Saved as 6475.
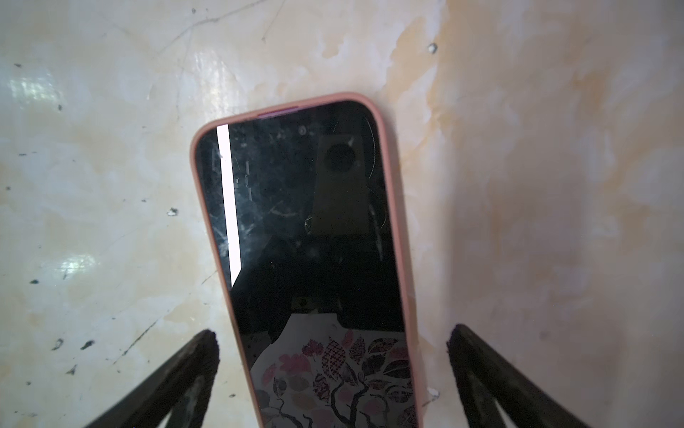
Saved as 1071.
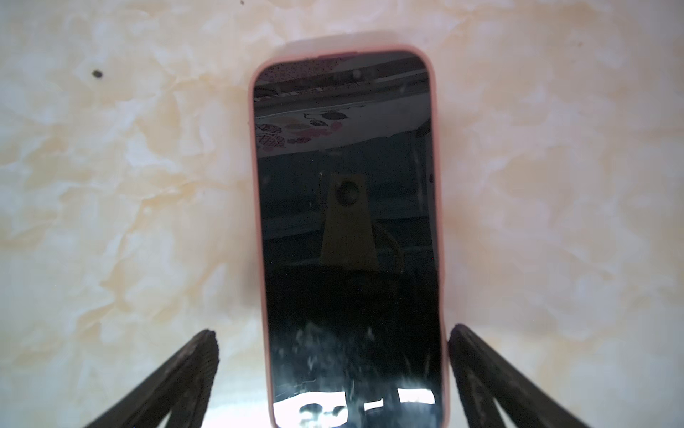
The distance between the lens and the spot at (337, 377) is 0.100 metres.
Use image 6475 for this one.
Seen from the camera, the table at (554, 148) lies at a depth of 0.097 metres.
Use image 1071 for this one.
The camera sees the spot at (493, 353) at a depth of 0.074 metres.
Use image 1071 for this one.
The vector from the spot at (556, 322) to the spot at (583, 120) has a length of 0.081 metres.
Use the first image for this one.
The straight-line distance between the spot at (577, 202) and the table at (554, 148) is 0.024 metres.
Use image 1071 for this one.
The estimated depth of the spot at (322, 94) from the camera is 0.096 metres.
